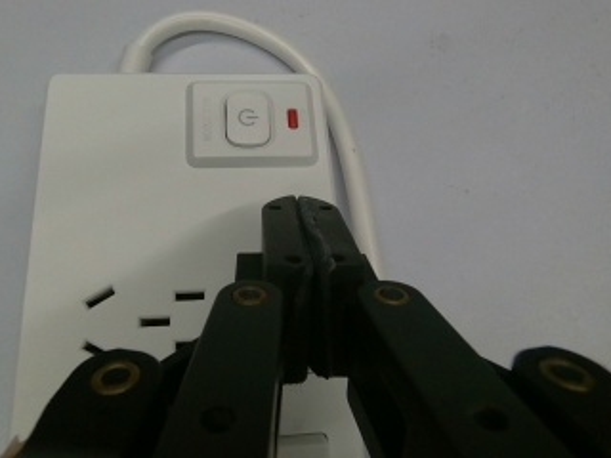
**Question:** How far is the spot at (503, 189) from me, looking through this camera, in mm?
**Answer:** roughly 161mm

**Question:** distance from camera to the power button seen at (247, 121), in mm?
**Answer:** roughly 122mm

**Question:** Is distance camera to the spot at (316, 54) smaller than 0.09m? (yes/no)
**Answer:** no

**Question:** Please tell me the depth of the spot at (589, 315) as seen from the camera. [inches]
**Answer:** roughly 6.0in

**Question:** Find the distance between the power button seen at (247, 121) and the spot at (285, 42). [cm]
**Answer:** roughly 5.3cm

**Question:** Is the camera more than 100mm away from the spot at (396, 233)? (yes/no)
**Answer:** yes

